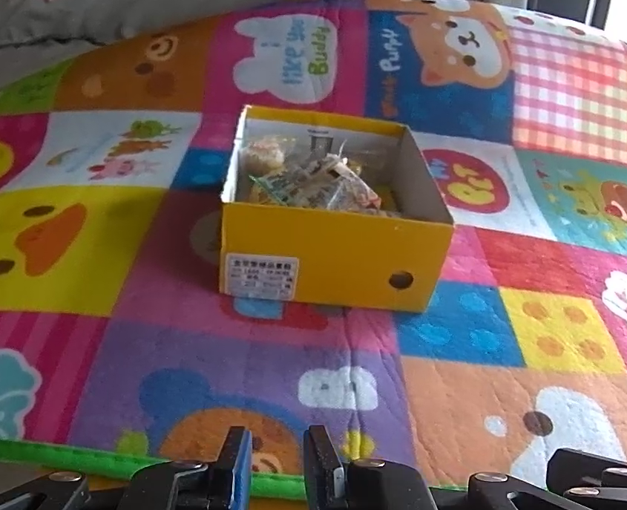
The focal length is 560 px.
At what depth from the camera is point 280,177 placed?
1.350 feet

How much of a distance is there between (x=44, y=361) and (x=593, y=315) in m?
0.432

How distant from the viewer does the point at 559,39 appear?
68.8cm

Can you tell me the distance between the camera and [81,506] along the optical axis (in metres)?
0.081

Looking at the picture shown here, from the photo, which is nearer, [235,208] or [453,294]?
[235,208]

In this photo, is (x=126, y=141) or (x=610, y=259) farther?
(x=126, y=141)

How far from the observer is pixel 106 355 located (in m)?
0.325

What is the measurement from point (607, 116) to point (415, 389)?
57.0 cm

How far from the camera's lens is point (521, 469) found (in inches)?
11.82

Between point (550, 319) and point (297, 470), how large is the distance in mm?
258

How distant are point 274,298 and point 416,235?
0.109m

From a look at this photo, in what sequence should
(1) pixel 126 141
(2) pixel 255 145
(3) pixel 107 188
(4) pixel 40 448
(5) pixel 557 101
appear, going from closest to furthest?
(4) pixel 40 448
(2) pixel 255 145
(3) pixel 107 188
(1) pixel 126 141
(5) pixel 557 101

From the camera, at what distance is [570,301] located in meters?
0.453

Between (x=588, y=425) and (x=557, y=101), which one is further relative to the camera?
(x=557, y=101)

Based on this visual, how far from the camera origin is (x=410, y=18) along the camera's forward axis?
686mm

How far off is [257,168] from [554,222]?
339 millimetres

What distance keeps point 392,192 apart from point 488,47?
314 millimetres

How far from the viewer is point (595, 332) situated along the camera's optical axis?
422 mm

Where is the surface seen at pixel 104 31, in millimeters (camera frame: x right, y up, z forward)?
(-486, 542, 1185)

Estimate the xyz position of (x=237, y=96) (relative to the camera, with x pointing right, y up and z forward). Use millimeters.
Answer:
(-90, 193, 655)

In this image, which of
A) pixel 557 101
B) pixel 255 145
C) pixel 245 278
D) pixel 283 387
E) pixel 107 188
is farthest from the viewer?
pixel 557 101

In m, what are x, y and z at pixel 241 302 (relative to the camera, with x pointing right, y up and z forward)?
(-0.051, -0.033, 0.389)

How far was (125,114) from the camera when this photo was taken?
63.9cm
